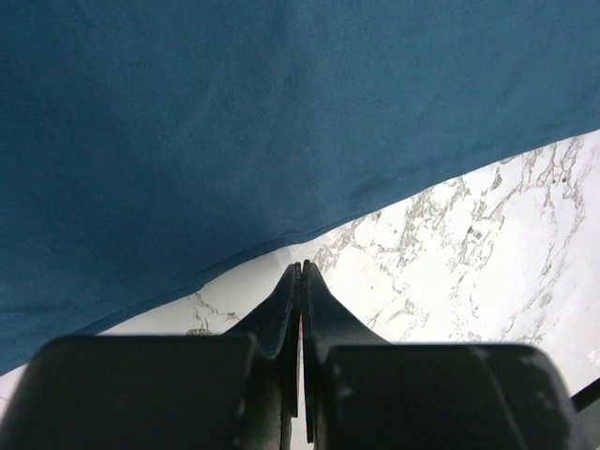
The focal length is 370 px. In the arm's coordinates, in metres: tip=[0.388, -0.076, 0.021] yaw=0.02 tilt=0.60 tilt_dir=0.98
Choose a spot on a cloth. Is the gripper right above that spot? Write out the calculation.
Cloth: pixel (186, 138)
Where the gripper would land: (291, 260)
Offset right in the image ≈ -0.038 m
Offset up in the image ≈ 0.056 m
Image right, in the arm's axes = (cos(yaw), sin(yaw)) = (cos(0.02), sin(0.02)) = (1.000, 0.020)
Image up, in the arm's axes = (-sin(yaw), cos(yaw)) = (-0.020, 1.000)
Move = offset right * image right + offset up * image up = -0.038 * (1.000, 0.020) + 0.056 * (-0.020, 1.000) = (-0.039, 0.055) m
New position = tip + move = (0.388, -0.076) + (-0.039, 0.055) = (0.349, -0.021) m
Distance to move = sqrt((-0.039)^2 + 0.055^2) = 0.067 m
Lined up (within 0.02 m)? 0.067 >= 0.02, so no
